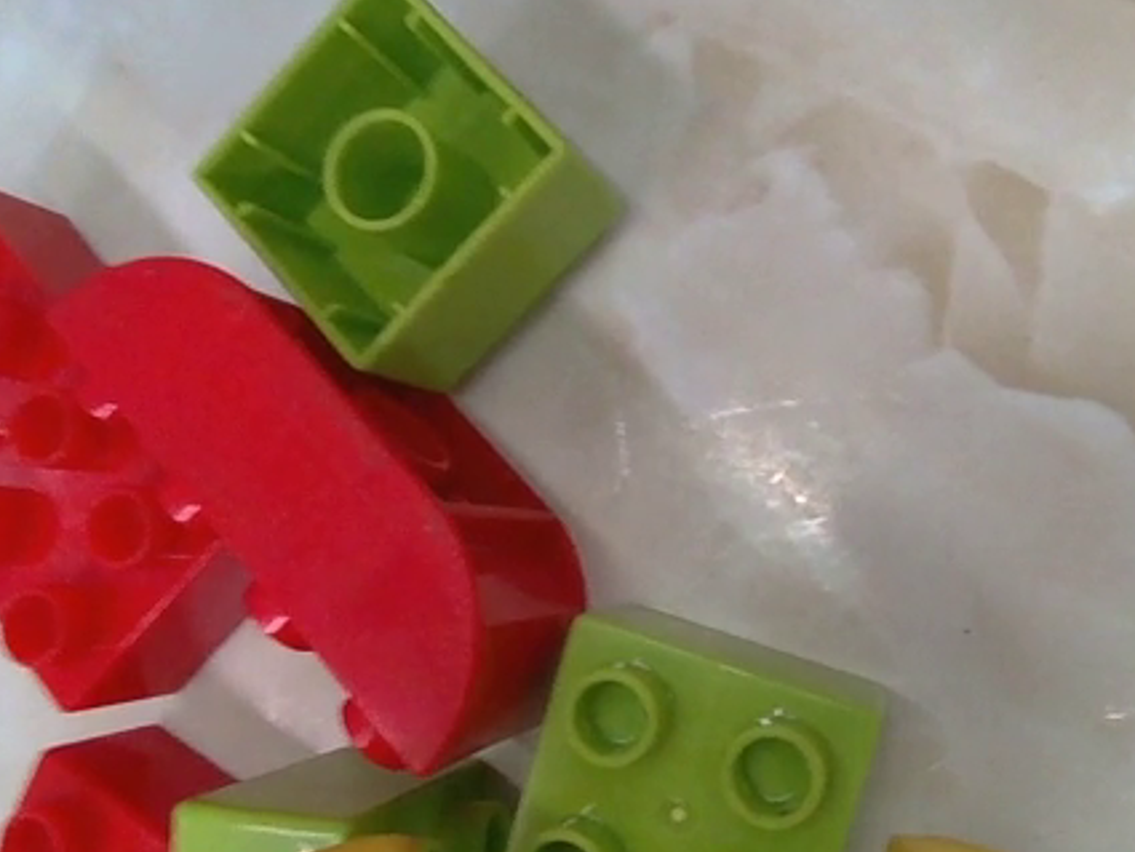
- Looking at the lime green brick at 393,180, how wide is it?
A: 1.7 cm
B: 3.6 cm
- B
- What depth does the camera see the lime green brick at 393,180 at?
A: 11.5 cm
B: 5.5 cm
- A
